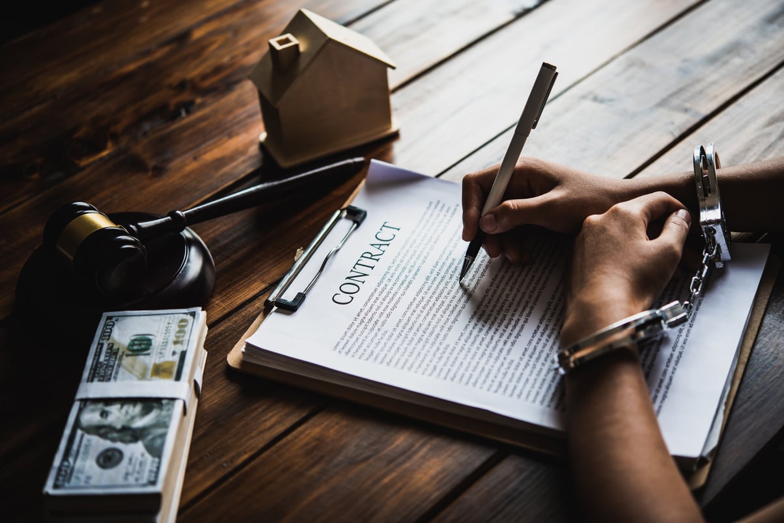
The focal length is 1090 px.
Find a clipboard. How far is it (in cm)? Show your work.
Position in the image: (485, 424)
Edge pixels: (230, 365), (740, 377)
Apparent size = √((740 − 230)² + (377 − 365)²) = 510 px
True size ≈ 27.0 cm
Depth = focal length × true size / apparent size = 1090 × 27.0 / 510 = 57.7 cm
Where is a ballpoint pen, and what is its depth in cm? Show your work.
Position in the image: (513, 153)
Edge pixels: (460, 280), (550, 65)
Apparent size = √((550 − 460)² + (280 − 65)²) = 233 px
True size ≈ 13.3 cm
Depth = focal length × true size / apparent size = 1090 × 13.3 / 233 = 62.2 cm
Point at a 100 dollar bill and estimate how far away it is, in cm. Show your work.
Position in the image: (129, 422)
Edge pixels: (88, 510), (167, 311)
Apparent size = √((167 − 88)² + (510 − 311)²) = 214 px
True size ≈ 10.8 cm
Depth = focal length × true size / apparent size = 1090 × 10.8 / 214 = 55.0 cm
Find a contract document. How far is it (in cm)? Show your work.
Position in the image: (484, 321)
Edge pixels: (288, 289), (735, 360)
Apparent size = √((735 − 288)² + (360 − 289)²) = 453 px
True size ≈ 25.1 cm
Depth = focal length × true size / apparent size = 1090 × 25.1 / 453 = 60.4 cm
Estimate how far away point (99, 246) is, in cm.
59.1
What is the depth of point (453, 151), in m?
0.758
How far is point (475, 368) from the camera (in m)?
0.586
